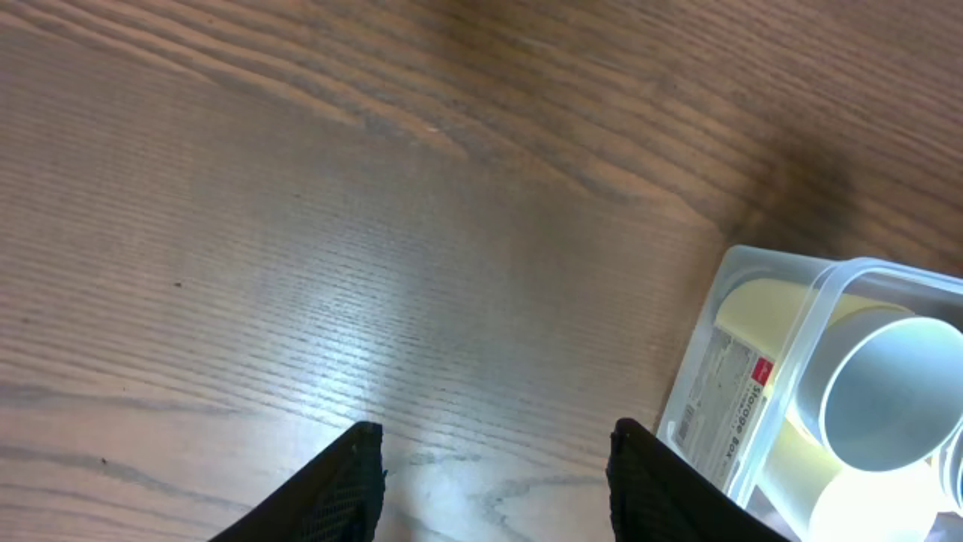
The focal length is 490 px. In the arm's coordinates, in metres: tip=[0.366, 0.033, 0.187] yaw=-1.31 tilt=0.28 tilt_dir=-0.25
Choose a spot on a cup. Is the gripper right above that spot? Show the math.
Cup: at (877, 401)
Going straight down, the gripper lands at: (437, 257)
Gap right in the picture: about 0.205 m
Gap up in the picture: about -0.054 m
Picture right, in the arm's axes = (cos(yaw), sin(yaw)) = (cos(-1.31), sin(-1.31)) = (0.258, -0.966)
Picture up, in the arm's axes = (-sin(yaw), cos(yaw)) = (0.966, 0.258)
Move = gap right * picture right + gap up * picture up = 0.205 * (0.258, -0.966) + (-0.054) * (0.966, 0.258) = (0.001, -0.212) m
Target = tip + move = (0.366, 0.033) + (0.001, -0.212) = (0.367, -0.179) m
Distance to move = sqrt(0.001^2 + (-0.212)^2) = 0.212 m
Lined up (within 0.02 m)? 0.212 >= 0.02, so no
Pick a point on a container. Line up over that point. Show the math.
Container: at (760, 328)
Going straight down, the gripper lands at: (437, 257)
Gap right in the picture: about 0.158 m
Gap up in the picture: about -0.025 m
Picture right, in the arm's axes = (cos(yaw), sin(yaw)) = (cos(-1.31), sin(-1.31)) = (0.258, -0.966)
Picture up, in the arm's axes = (-sin(yaw), cos(yaw)) = (0.966, 0.258)
Move = gap right * picture right + gap up * picture up = 0.158 * (0.258, -0.966) + (-0.025) * (0.966, 0.258) = (0.017, -0.159) m
Target = tip + move = (0.366, 0.033) + (0.017, -0.159) = (0.383, -0.126) m
Distance to move = sqrt(0.017^2 + (-0.159)^2) = 0.160 m
Already lined up (within 0.02 m)? 0.160 >= 0.02, so no
